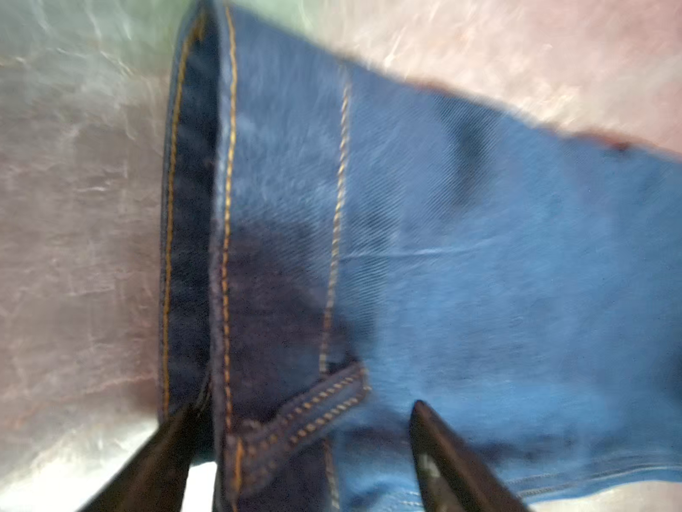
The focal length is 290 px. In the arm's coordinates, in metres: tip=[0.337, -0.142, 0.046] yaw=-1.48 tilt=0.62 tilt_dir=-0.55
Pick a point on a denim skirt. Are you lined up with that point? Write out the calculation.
Denim skirt: at (472, 265)
Where the gripper would land, going straight down: (265, 377)
Error right in the image: about 0.090 m
Error up in the image: about 0.046 m
Image right, in the arm's axes = (cos(yaw), sin(yaw)) = (cos(-1.48), sin(-1.48)) = (0.091, -0.996)
Image up, in the arm's axes = (-sin(yaw), cos(yaw)) = (0.996, 0.091)
Move = error right * image right + error up * image up = 0.090 * (0.091, -0.996) + 0.046 * (0.996, 0.091) = (0.054, -0.085) m
Goal = tip + move = (0.337, -0.142) + (0.054, -0.085) = (0.391, -0.227) m
Length of the move = sqrt(0.054^2 + (-0.085)^2) = 0.101 m
Lined up (within 0.02 m)? 0.101 >= 0.02, so no
